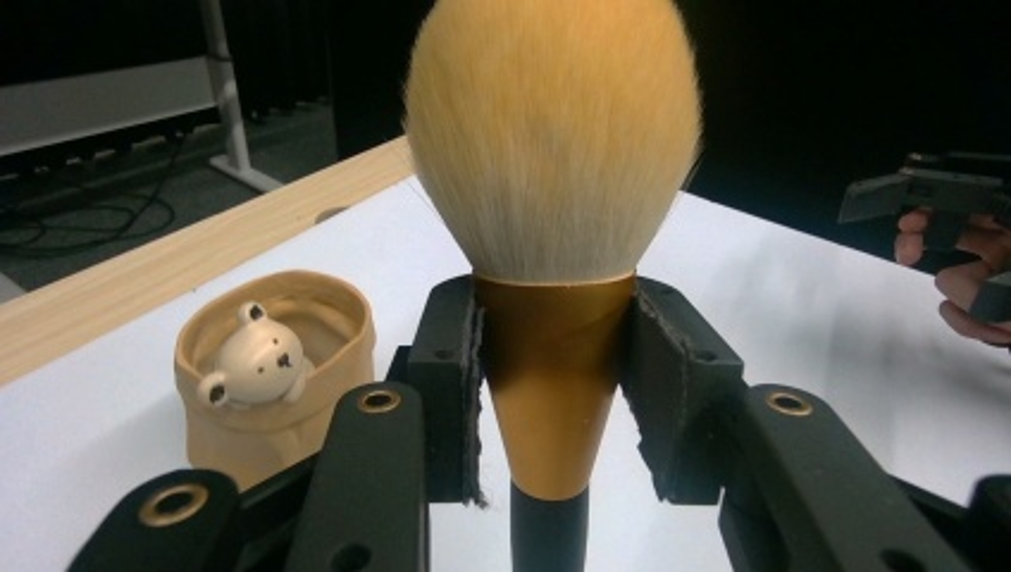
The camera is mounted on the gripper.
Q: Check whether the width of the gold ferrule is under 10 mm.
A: no
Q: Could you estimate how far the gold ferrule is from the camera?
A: 81 mm, roughly.
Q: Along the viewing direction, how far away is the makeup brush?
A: Somewhere near 65 mm.
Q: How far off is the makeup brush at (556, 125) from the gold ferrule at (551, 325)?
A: The distance is about 31 mm.
